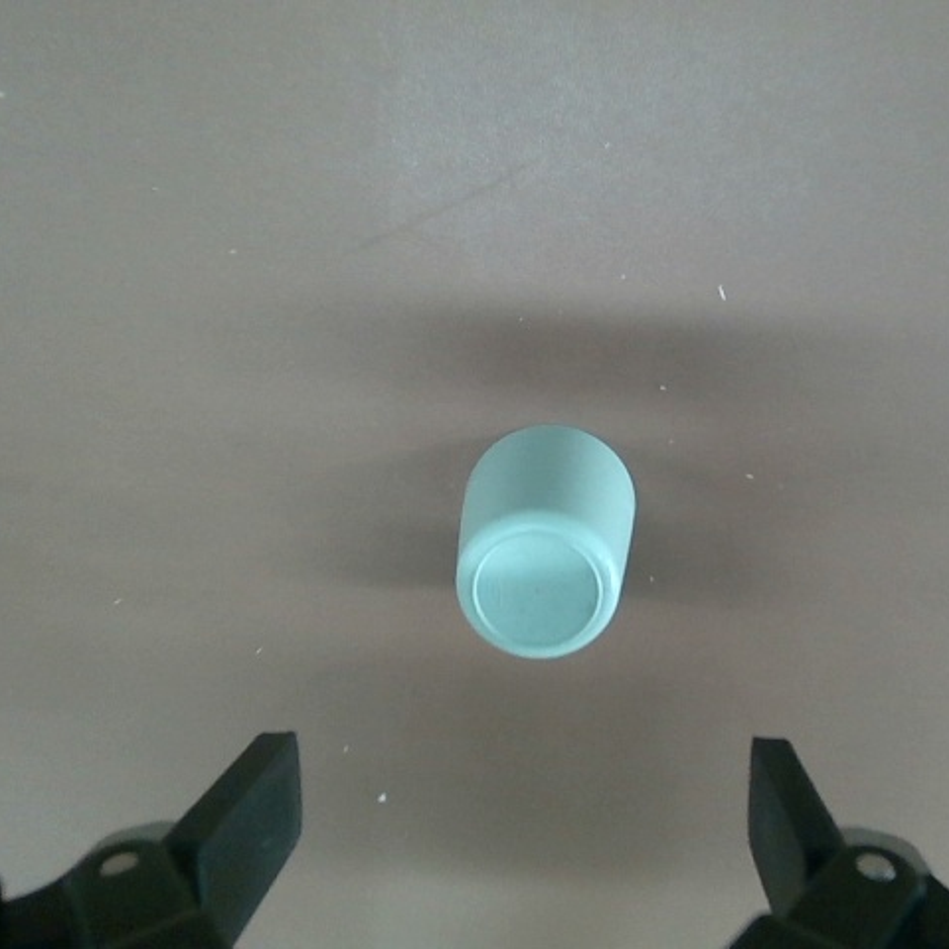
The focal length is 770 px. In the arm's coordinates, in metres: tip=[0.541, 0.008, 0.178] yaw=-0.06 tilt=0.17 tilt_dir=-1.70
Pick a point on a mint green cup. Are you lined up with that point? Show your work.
Mint green cup: at (550, 495)
Spot straight below the gripper: (551, 579)
Error right in the image ≈ 0.000 m
Error up in the image ≈ 0.023 m
Image right, in the arm's axes = (cos(yaw), sin(yaw)) = (cos(-0.06), sin(-0.06)) = (0.998, -0.060)
Image up, in the arm's axes = (-sin(yaw), cos(yaw)) = (0.060, 0.998)
Move = error right × image right + error up × image up = 0.000 × (0.998, -0.060) + 0.023 × (0.060, 0.998) = (0.001, 0.023) m
New position = tip + move = (0.541, 0.008) + (0.001, 0.023) = (0.542, 0.031) m
Distance to move = √(0.001² + 0.023²) = 0.023 m
Lined up (within 0.02 m)? 0.023 ≥ 0.02, so no
